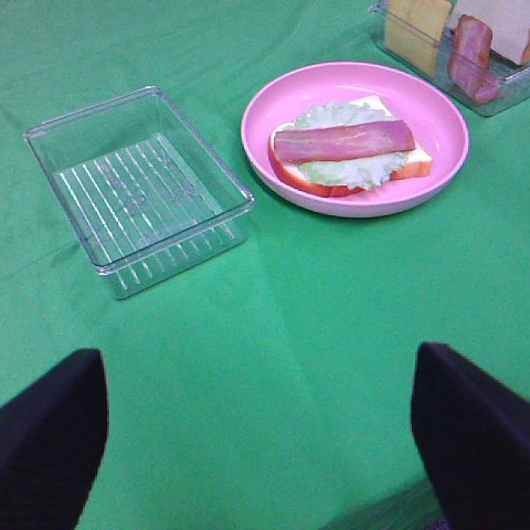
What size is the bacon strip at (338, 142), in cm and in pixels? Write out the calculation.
Physical span ≈ 12.9 cm
Edges: (274, 149), (412, 135)
Span in pixels = √((412 − 274)² + (149 − 135)²) = 139 px
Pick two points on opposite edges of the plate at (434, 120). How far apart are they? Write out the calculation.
Physical span ≈ 20.9 cm
Edges: (242, 139), (468, 139)
Span in pixels = 468 − 242 = 226 px
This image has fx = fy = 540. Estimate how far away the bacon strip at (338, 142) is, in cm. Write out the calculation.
Depth = focal length × physical span / span in pixels = 540 × 12.9 / 139 = 50.1 cm
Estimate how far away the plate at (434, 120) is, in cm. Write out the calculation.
Depth = focal length × physical span / span in pixels = 540 × 20.9 / 226 = 49.9 cm
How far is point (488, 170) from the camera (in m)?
0.519
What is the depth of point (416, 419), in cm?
11.8
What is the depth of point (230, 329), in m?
0.413
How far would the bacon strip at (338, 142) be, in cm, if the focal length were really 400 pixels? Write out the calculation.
Depth = focal length × physical span / span in pixels = 400 × 12.9 / 139 = 37.1 cm
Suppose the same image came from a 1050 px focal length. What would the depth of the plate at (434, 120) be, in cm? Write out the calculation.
Depth = focal length × physical span / span in pixels = 1050 × 20.9 / 226 = 97.1 cm
